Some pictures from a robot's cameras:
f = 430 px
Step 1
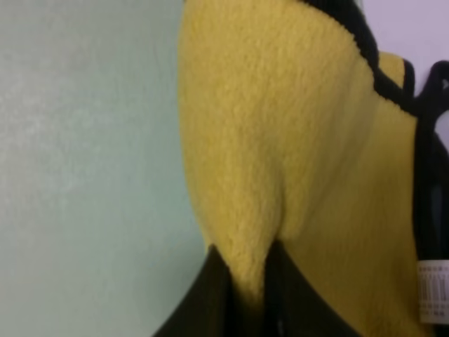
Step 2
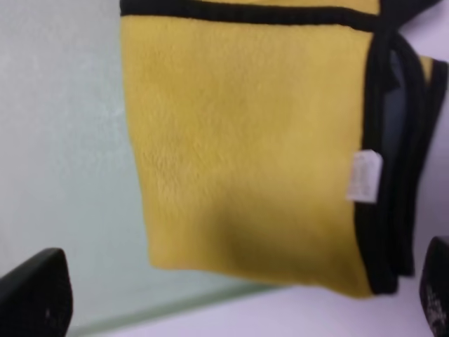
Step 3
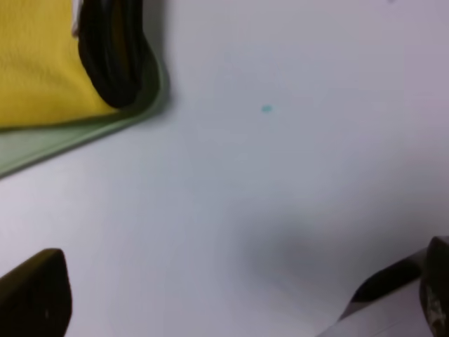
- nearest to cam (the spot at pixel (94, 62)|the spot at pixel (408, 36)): the spot at pixel (94, 62)
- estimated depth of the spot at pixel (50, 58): 11.2 in
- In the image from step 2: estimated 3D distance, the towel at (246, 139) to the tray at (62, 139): 4.8 in
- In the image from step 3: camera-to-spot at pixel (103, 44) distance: 10.6 in
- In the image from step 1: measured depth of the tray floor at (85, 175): 8.7 in
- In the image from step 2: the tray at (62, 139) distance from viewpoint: 10.7 in
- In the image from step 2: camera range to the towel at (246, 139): 9.1 in
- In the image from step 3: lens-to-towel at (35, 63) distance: 11.3 in
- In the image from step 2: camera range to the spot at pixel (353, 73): 8.8 in
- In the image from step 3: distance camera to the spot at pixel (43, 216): 13.3 in
